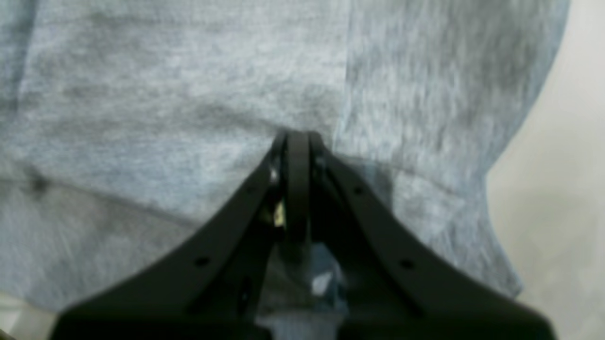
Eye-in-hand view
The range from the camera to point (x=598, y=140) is 113 mm.
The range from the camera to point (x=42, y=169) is 117 mm.
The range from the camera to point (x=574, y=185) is 118 mm.
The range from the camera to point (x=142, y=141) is 122 mm.
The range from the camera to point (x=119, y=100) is 122 mm.
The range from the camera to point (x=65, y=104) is 121 mm.
